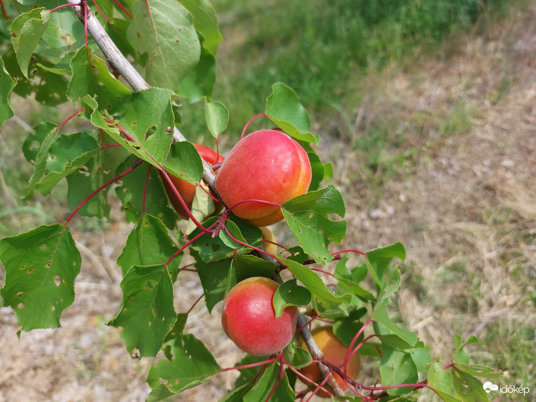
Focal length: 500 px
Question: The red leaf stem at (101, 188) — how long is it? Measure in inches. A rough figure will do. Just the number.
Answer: 2

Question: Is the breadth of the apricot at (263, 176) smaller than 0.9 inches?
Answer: No.

